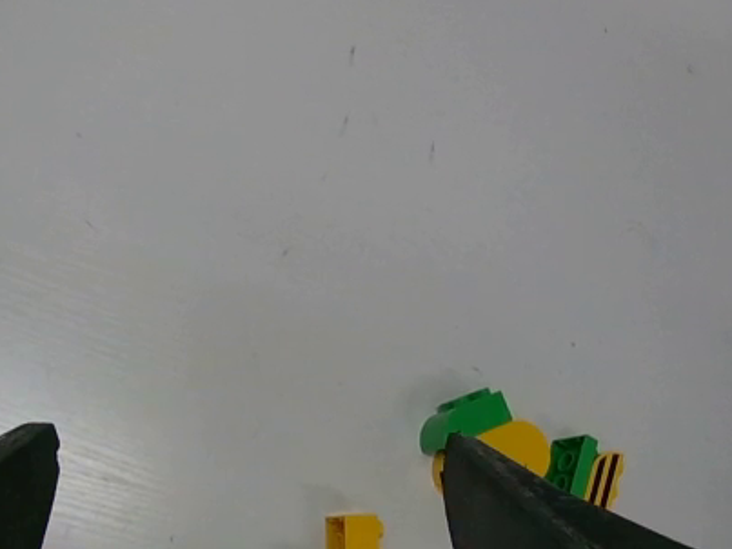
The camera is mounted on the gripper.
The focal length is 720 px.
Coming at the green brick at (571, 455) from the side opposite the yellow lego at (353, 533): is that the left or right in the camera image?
right
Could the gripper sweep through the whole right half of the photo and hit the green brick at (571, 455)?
yes
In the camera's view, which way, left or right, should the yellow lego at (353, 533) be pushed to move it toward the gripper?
left
